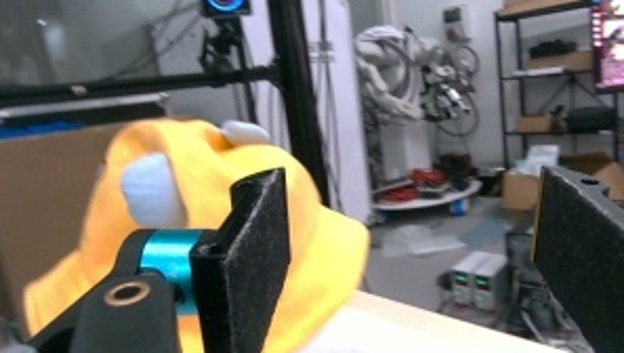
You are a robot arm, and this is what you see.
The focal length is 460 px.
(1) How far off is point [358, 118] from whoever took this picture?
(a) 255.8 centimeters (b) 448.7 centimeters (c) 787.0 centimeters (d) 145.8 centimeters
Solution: a
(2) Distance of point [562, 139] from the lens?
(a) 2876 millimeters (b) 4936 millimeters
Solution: a
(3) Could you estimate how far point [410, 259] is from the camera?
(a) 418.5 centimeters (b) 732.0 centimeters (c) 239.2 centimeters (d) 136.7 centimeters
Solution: c
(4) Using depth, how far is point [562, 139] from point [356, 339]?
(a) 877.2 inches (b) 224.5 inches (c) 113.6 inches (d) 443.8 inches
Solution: c
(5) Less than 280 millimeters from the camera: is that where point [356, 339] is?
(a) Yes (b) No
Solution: b
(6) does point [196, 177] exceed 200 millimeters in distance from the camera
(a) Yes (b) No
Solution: a
